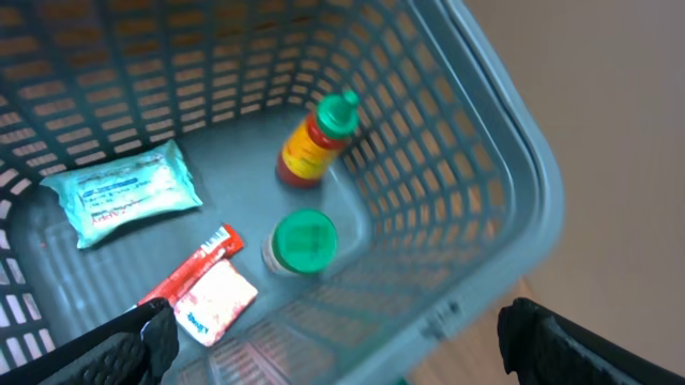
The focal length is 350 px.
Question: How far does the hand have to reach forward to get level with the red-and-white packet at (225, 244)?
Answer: Something like 25.2 centimeters.

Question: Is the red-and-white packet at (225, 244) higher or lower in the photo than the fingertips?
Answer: The red-and-white packet at (225, 244) is higher in the photo.

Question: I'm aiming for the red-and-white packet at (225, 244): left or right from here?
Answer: From what I can see, left.

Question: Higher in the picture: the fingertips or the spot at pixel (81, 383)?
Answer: The fingertips are higher in the picture.

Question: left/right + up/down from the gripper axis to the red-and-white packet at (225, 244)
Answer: You'd move 13.2 centimeters left and 15.0 centimeters down.

